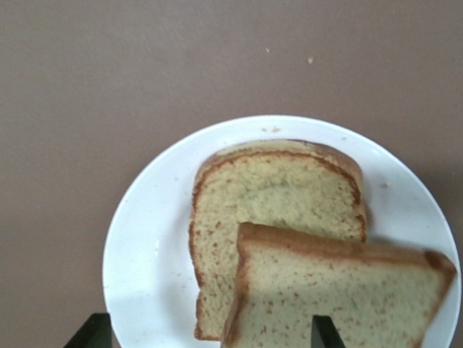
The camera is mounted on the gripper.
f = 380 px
left/right distance from the fingertips to the white plate at <151, 289>
Answer in meters.
=> Left: 0.049 meters
Distance from the jaw tips to the white plate at <151, 289> along the approach axis, in meters?
=> Approx. 0.098 meters
